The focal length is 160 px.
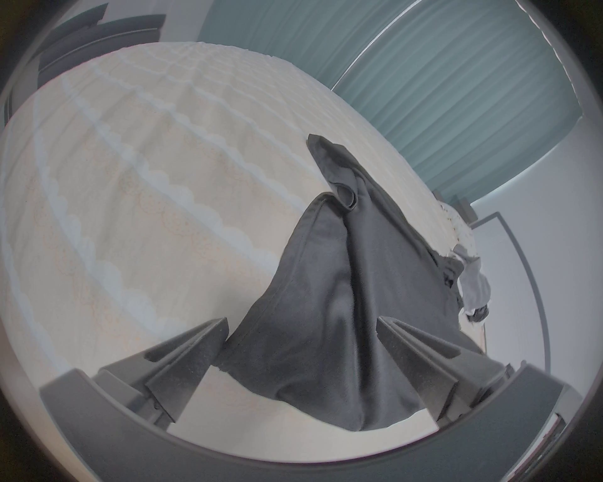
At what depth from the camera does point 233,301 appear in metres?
0.098

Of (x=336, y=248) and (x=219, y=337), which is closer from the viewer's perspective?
(x=219, y=337)

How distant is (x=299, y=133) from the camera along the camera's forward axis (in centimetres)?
24.5

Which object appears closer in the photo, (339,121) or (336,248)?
(336,248)

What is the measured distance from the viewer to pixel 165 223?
0.303 ft

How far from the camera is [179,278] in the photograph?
0.086m

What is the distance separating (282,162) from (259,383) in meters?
0.213

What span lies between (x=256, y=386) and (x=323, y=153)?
29.1cm

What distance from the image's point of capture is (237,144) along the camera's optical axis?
15.8 centimetres

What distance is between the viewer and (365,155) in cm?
38.9

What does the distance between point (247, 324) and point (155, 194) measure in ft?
0.382

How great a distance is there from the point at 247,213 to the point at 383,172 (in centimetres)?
42.8

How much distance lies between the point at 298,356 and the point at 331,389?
45 millimetres

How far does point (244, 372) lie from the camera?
0.081 metres

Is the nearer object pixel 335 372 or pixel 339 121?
pixel 335 372

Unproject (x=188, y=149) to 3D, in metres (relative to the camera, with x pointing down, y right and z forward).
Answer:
(-0.087, -0.106, 0.123)

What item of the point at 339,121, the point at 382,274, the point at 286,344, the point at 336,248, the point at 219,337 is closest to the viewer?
the point at 219,337

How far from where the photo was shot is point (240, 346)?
87 mm

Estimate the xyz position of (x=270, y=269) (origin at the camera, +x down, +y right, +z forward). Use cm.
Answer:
(2.2, -2.3, 12.2)

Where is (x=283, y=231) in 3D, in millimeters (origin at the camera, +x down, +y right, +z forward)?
(-8, -15, 143)

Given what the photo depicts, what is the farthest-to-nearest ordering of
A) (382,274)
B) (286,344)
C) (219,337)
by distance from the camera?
1. (382,274)
2. (286,344)
3. (219,337)

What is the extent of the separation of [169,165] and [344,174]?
0.223 m

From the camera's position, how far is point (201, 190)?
11.7cm
